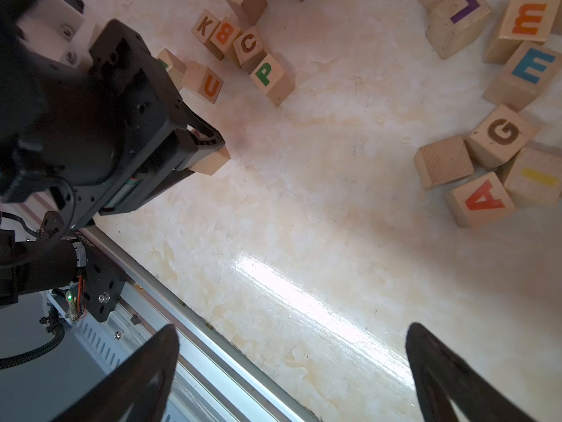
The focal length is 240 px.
Need to know if the spot at pixel (x=212, y=324) is further from the camera than the spot at pixel (x=114, y=276). True or false?
False
Camera-to-spot at pixel (x=396, y=88) range? No need to be exact. Spell it out.
Twenty-two centimetres
If I'm looking through this camera, how far away is the spot at pixel (x=269, y=233)? No need to be exact. Spell it out.
Twenty-five centimetres
What's the depth of the spot at pixel (x=287, y=37) in this frame? No need to be exact. Spell it out.
Twenty-six centimetres
What's the camera depth reading for the spot at pixel (x=507, y=357)? No need to be exact. Spell it out.
Seventeen centimetres
What's the depth of the spot at pixel (x=306, y=75) in this frame? No need to be exact. Spell it out.
Twenty-five centimetres
